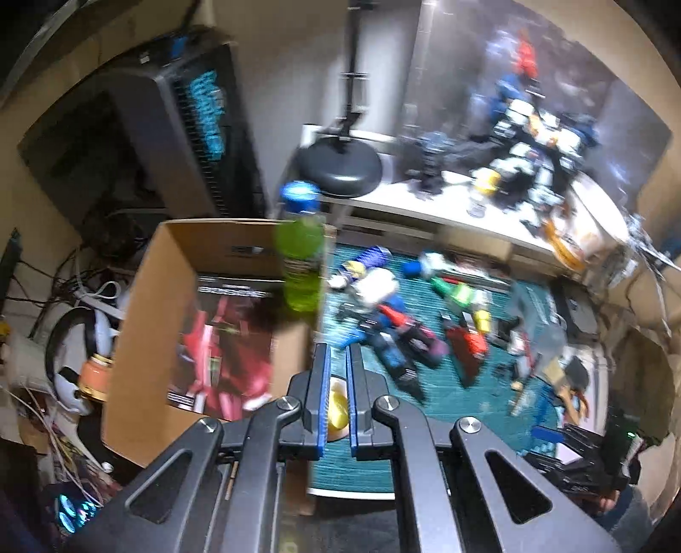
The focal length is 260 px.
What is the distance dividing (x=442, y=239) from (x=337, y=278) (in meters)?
0.25

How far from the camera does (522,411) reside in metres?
0.38

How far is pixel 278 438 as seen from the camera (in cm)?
6.4

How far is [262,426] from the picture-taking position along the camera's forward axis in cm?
6.6

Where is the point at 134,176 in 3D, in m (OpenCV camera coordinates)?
(-0.590, -0.313, 0.534)

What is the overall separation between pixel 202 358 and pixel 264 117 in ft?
1.46

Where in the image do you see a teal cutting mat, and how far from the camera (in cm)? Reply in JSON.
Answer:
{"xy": [467, 394], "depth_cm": 39.6}

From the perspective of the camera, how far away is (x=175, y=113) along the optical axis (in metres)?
0.20

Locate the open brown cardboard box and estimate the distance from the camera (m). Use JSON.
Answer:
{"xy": [149, 298], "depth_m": 0.317}

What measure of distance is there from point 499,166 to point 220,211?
0.45 m

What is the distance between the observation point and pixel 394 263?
0.51m

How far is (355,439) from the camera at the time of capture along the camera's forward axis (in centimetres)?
6.8

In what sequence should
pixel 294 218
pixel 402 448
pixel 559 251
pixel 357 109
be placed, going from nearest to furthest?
1. pixel 402 448
2. pixel 294 218
3. pixel 357 109
4. pixel 559 251

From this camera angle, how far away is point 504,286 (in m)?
0.49

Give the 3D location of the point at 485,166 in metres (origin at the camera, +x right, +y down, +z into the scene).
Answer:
(0.269, -0.219, 0.394)

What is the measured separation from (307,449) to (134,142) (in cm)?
35.2

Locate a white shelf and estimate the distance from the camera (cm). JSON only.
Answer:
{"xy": [426, 204], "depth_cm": 39.6}

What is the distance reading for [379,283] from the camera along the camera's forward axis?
428 mm

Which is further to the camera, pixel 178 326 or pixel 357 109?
pixel 178 326
